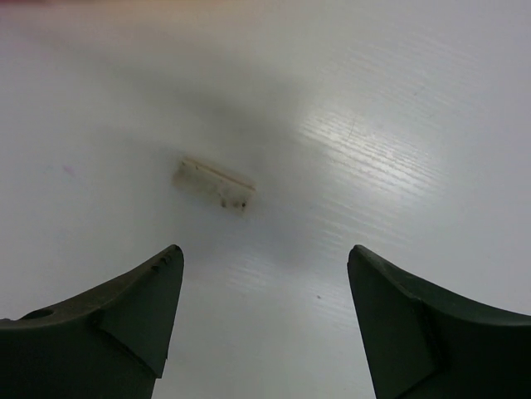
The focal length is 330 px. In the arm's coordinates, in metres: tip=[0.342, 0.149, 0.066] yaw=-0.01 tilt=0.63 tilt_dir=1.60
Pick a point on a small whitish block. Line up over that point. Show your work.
Small whitish block: at (224, 187)
Where the gripper would land: (269, 210)
Offset right in the image: about -0.030 m
Offset up in the image: about 0.017 m
Image right, in the arm's axes = (cos(yaw), sin(yaw)) = (cos(-0.01), sin(-0.01)) = (1.000, -0.010)
Image up, in the arm's axes = (-sin(yaw), cos(yaw)) = (0.010, 1.000)
Move = offset right * image right + offset up * image up = -0.030 * (1.000, -0.010) + 0.017 * (0.010, 1.000) = (-0.030, 0.017) m
New position = tip + move = (0.342, 0.149) + (-0.030, 0.017) = (0.312, 0.166) m
Distance to move = sqrt((-0.030)^2 + 0.017^2) = 0.034 m
Already lined up (within 0.02 m)? 0.034 >= 0.02, so no
